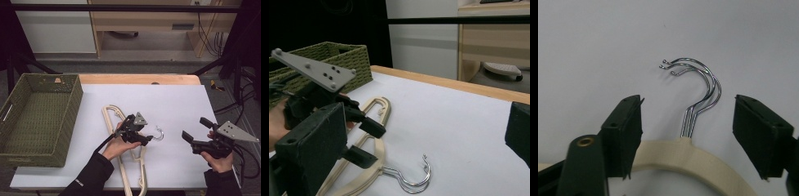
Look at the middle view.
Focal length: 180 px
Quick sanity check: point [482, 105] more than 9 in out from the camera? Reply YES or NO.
YES
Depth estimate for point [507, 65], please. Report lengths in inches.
67.3 in, roughly.
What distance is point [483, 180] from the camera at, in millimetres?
Somewhere near 252 mm.
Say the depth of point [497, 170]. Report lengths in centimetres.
Roughly 26.4 cm from the viewpoint.
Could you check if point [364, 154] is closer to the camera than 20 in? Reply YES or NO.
YES
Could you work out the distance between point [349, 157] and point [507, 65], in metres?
Close to 1.913 m.
